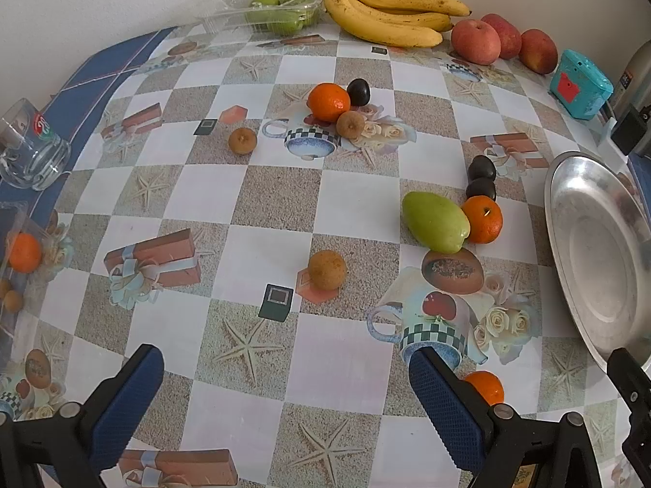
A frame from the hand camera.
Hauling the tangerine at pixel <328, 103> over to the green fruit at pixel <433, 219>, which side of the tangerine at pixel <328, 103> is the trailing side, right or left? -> left
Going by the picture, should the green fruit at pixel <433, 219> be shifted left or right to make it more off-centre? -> right
